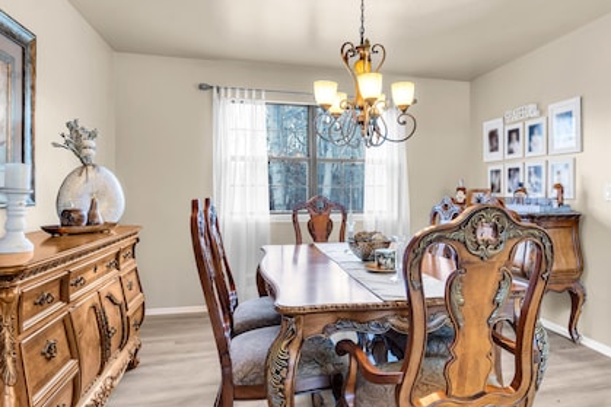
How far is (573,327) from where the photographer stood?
3.32 m

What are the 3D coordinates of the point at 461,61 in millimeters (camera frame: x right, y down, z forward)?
(1572, -1424, 4255)

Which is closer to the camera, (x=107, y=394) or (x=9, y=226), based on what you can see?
(x=9, y=226)

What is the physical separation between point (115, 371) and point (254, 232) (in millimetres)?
1961

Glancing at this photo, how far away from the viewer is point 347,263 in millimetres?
2539

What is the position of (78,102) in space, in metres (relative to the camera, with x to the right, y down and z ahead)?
(-1.65, -0.75, 3.50)

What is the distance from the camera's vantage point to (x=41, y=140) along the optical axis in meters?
2.92

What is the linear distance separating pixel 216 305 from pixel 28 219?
1513mm

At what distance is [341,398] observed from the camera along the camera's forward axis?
6.03 feet

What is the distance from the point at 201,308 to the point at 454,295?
12.0 ft

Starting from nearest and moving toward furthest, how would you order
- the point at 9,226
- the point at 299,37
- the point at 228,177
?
the point at 9,226
the point at 299,37
the point at 228,177

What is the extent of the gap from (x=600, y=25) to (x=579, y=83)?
1.48 ft

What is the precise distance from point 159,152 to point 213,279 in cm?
274

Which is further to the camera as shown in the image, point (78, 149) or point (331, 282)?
point (78, 149)

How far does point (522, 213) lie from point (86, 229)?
3035 mm

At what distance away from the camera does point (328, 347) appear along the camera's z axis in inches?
80.1

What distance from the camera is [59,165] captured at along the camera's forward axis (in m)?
3.23

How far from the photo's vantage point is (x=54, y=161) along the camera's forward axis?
3.15m

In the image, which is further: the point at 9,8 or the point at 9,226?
the point at 9,8

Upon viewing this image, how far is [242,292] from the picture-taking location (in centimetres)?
446

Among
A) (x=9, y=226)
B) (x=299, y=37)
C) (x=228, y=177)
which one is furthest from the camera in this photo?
(x=228, y=177)

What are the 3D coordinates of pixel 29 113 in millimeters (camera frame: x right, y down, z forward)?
(-1525, -515, 2698)

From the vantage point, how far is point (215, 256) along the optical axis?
2.29 m
